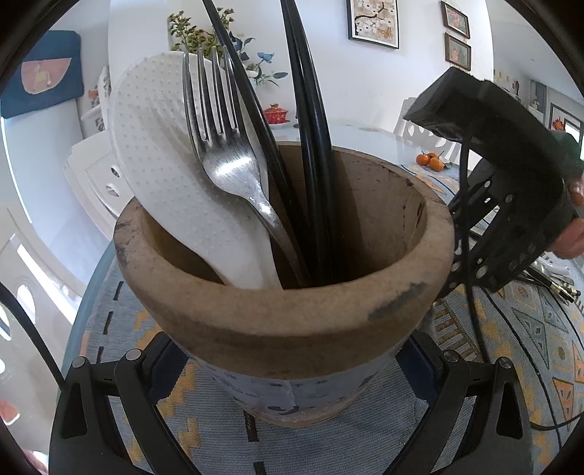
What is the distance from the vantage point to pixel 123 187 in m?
0.426

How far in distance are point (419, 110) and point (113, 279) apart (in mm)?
302

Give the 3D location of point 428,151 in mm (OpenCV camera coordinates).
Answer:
(440, -296, 574)

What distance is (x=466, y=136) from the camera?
8.2cm

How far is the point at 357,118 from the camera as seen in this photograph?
35.41 inches

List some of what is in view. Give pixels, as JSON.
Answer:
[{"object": "fork", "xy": [222, 161]}, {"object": "pot", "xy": [292, 292]}]

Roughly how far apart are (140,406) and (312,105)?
124 millimetres

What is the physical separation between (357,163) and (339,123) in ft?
3.148

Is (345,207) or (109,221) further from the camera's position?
(109,221)

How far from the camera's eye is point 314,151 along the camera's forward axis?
8.6 centimetres

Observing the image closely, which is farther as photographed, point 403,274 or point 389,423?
point 389,423

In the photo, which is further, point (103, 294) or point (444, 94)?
point (103, 294)

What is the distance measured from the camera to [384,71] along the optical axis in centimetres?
75.3

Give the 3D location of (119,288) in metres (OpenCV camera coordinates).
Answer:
(-0.176, 0.045, 0.181)

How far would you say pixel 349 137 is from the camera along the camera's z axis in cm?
64.1

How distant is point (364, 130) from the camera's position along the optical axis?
75.0cm

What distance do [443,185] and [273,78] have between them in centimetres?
73.9

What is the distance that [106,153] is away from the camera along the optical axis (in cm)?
36.6
